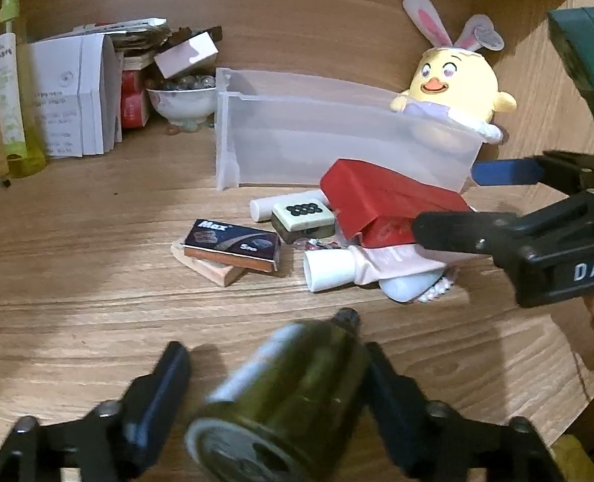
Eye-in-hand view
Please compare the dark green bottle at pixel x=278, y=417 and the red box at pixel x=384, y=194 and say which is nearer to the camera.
dark green bottle

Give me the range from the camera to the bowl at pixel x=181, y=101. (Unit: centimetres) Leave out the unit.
31.7

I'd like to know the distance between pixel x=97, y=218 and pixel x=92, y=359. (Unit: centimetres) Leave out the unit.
11.9

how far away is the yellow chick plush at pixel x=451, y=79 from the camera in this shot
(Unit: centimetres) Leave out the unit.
35.9

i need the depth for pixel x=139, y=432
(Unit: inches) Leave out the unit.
2.4

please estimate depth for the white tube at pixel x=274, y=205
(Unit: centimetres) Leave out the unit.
20.5

